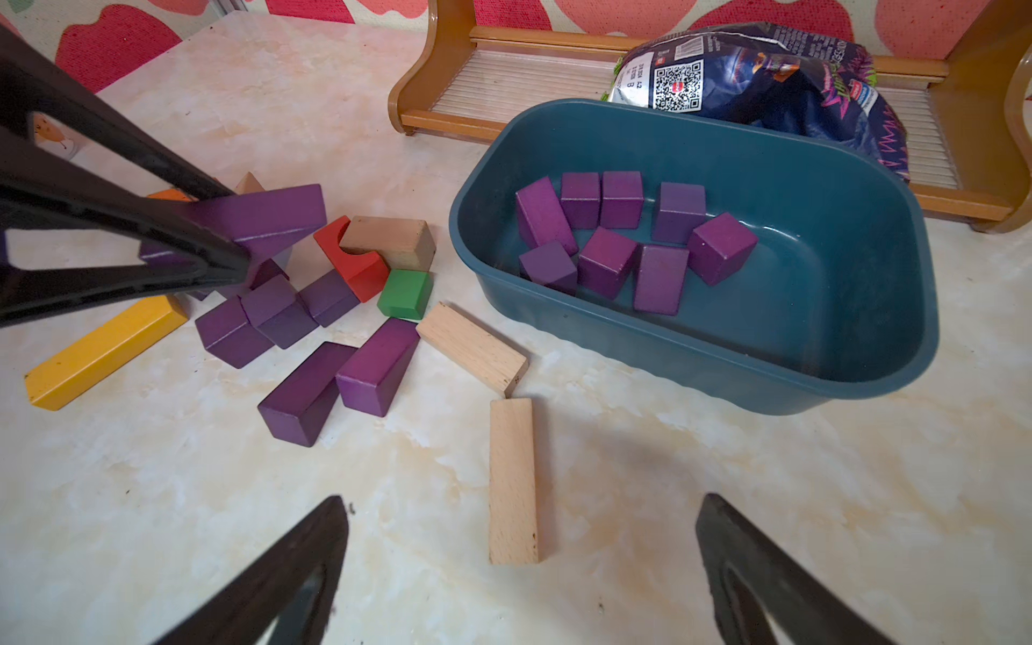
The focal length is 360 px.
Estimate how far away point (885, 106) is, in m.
0.248
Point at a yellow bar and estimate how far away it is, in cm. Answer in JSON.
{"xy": [106, 353], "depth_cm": 25.0}
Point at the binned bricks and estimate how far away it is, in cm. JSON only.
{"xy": [608, 262], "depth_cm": 23.3}
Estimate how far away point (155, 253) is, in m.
0.123
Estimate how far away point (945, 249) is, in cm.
25.6
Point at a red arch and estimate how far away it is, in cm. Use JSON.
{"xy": [358, 267], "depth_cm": 25.7}
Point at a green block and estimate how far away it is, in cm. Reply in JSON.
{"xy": [404, 294], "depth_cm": 25.7}
